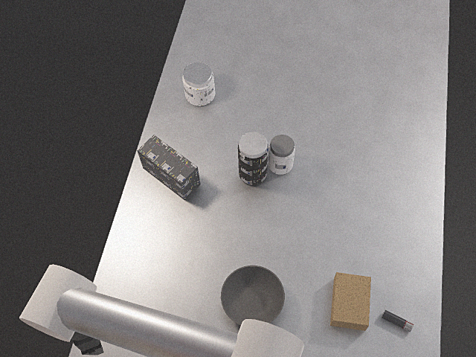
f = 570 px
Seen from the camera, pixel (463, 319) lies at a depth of 2.26 metres.
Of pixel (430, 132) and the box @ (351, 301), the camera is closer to the box @ (351, 301).
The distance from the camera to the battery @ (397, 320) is 1.31 metres.
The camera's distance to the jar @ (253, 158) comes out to 1.38 metres.
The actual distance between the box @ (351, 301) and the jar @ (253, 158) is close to 0.41 metres.
